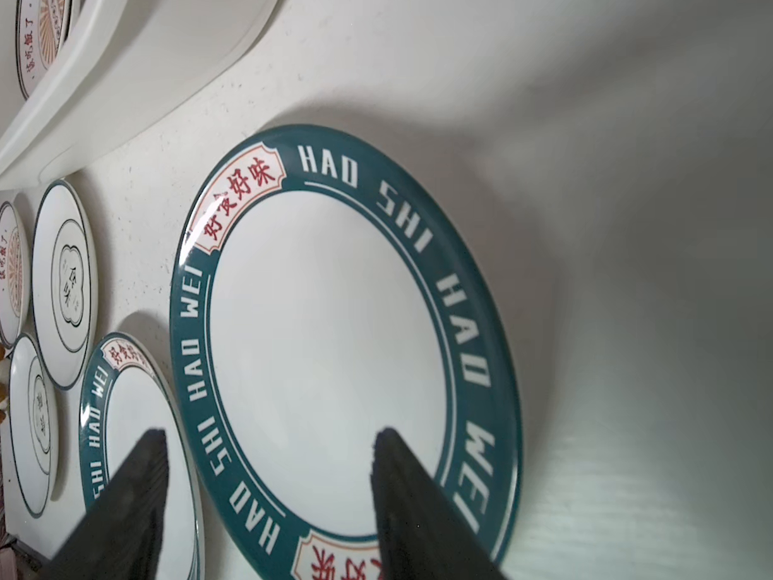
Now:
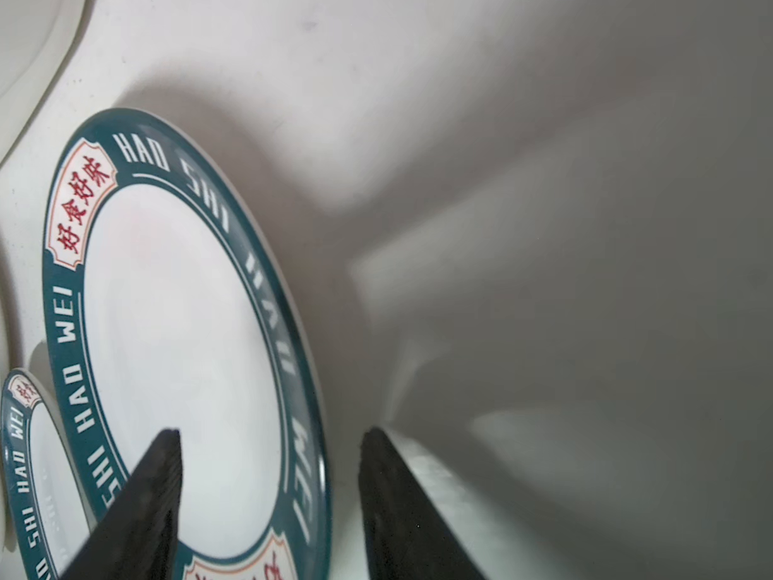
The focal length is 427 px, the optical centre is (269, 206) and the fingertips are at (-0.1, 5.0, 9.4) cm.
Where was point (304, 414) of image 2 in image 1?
[494, 421]
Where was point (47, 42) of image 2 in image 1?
[230, 50]
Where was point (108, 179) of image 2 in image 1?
[272, 181]
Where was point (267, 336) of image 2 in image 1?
[448, 348]
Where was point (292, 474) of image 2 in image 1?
[456, 470]
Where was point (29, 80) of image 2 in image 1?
[196, 81]
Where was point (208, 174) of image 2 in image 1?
[416, 198]
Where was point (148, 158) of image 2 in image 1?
[332, 172]
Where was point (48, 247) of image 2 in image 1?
[189, 230]
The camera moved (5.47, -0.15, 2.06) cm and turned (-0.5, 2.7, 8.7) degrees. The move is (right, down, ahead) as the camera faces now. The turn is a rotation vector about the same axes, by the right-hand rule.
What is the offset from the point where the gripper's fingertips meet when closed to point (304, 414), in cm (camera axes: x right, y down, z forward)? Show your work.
Same point in image 1: (494, 421)
Lens distortion: small
Without the rotation = (494, 421) rotated by (0.5, -2.7, -8.7) degrees = (497, 377)
Shift in x = 497 - 304 = 193 px
Pixels from centre = 497 - 269 = 228 px
Depth = (focal length * move right - pixels from centre * move ahead) / shift = (427 * 5.47 - 228 * 2.06) / 193 = (2335.69 - 469.68) / 193 = 1866.01 / 193 = 9.7 cm
Right of the camera ~ 0.8 cm
Down from the camera ~ 4.4 cm
Offset = (right, down, depth) - fingertips = (0.8, 4.4, 9.7) - (-0.1, 5.0, 9.4) = (0.9, -0.6, 0.3) cm
Would closing now pinch that exact spot? maybe
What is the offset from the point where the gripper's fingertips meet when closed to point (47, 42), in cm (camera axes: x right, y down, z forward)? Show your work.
Same point in image 1: (230, 50)
Lens distortion: small
Without the rotation = (230, 50) rotated by (0.5, -2.7, -8.7) degrees = (186, 54)
Shift in x = 186 - 47 = 139 px
Pixels from centre = 186 - 269 = -83 px
Depth = (focal length * move right - pixels from centre * move ahead) / shift = (427 * 5.47 - (-83) * 2.06) / 139 = (2335.69 - (-170.98)) / 139 = 2506.67 / 139 = 18.0 cm
Right of the camera ~ -9.3 cm
Down from the camera ~ -6.5 cm
Offset = (right, down, depth) - fingertips = (-9.3, -6.5, 18.0) - (-0.1, 5.0, 9.4) = (-9.2, -11.5, 8.6) cm
Would closing now pinch that exact spot? no
